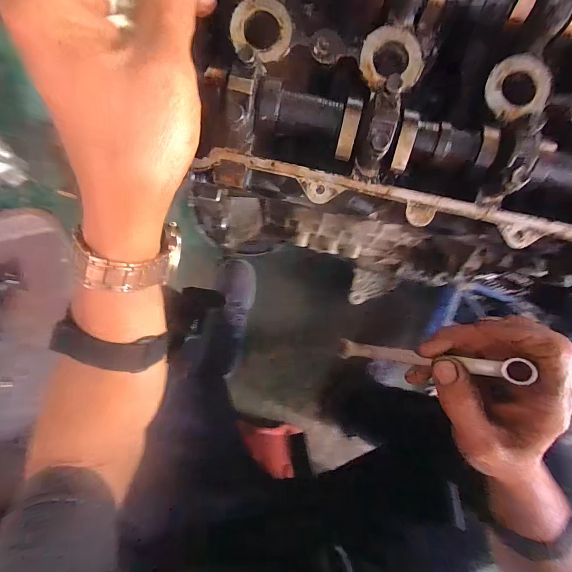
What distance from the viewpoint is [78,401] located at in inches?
8.71

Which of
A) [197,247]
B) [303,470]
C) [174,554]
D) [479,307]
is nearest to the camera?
[174,554]

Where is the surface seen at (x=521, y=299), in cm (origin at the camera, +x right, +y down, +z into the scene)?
(50.7, 3.0, 68.9)

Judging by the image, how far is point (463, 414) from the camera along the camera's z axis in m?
0.202

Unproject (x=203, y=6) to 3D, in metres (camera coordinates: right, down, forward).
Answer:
(-0.041, -0.140, 0.160)

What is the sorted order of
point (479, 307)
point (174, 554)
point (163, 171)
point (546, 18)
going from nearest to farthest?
1. point (163, 171)
2. point (546, 18)
3. point (174, 554)
4. point (479, 307)

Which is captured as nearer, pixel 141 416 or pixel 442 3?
pixel 442 3

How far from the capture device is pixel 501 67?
0.693 feet

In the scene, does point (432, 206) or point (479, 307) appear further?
point (479, 307)

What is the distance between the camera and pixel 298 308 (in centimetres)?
82.6

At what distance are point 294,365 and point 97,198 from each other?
0.700 metres

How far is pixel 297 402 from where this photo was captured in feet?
2.524

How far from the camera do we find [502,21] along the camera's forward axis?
0.668 feet

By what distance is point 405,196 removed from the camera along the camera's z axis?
22.0 centimetres

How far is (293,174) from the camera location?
22.0cm

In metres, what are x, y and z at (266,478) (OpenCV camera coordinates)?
(-0.027, 0.272, 0.452)

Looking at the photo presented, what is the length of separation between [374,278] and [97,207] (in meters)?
0.643

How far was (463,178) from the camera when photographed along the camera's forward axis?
0.718ft

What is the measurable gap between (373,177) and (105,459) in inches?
11.13

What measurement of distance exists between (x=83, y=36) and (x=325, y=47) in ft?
0.508

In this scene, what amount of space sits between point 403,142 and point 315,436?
2.267ft

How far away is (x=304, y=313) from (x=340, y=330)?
10.4 centimetres
